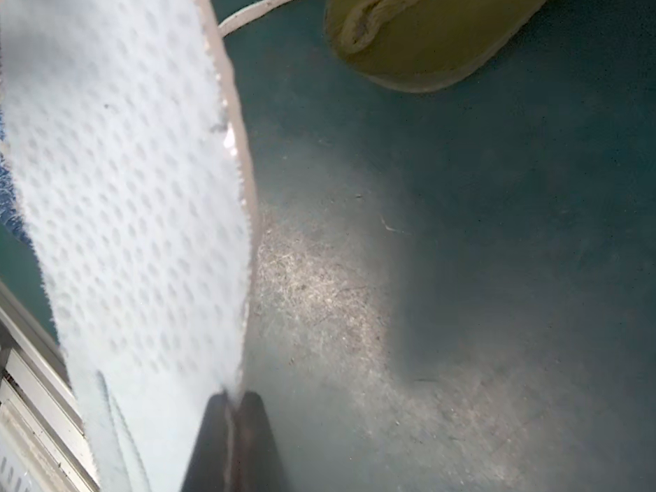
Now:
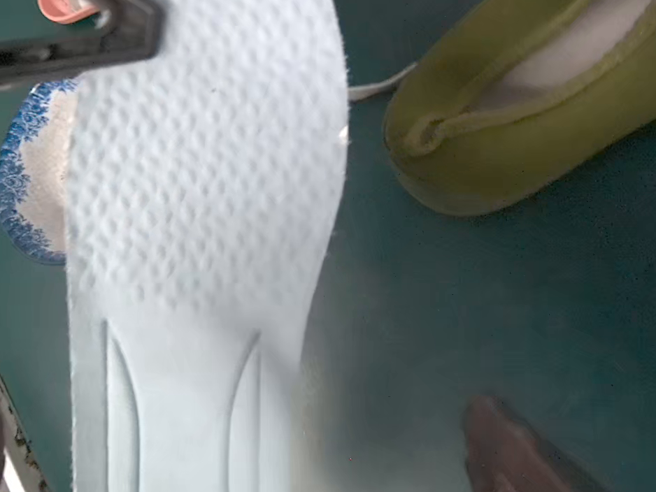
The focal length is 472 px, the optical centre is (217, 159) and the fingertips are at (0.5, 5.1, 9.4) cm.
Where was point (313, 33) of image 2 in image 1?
out of view
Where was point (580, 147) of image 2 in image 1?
out of view
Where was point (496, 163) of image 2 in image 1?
[448, 30]
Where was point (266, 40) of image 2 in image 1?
[126, 21]
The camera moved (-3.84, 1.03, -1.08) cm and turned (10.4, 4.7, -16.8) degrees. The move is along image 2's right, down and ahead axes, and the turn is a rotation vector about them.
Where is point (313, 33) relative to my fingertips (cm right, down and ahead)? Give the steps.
Match in image 1: out of view, so can't triangulate
Depth by eye ≈ 12.8 cm
Right of the camera ≈ 2.6 cm
Down from the camera ≈ -3.2 cm
Offset = (right, down, depth) - fingertips = (2.6, -3.2, 12.8) - (0.5, 5.1, 9.4) = (2.1, -8.3, 3.4) cm
If I closed now, would that point be between the fingertips? no
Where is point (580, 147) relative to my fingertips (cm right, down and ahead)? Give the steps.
Match in image 1: out of view, so can't triangulate
Depth by eye ≈ 18.6 cm
Right of the camera = (x - centre x) × depth / focal length = (580 - 217) × 18.6 / 472 = 14.3 cm
Down from the camera = (y - centre y) × depth / focal length = (147 - 159) × 18.6 / 472 = -0.5 cm
Offset = (right, down, depth) - fingertips = (14.3, -0.5, 18.6) - (0.5, 5.1, 9.4) = (13.8, -5.6, 9.2) cm
If I closed now, would that point be between the fingertips? no
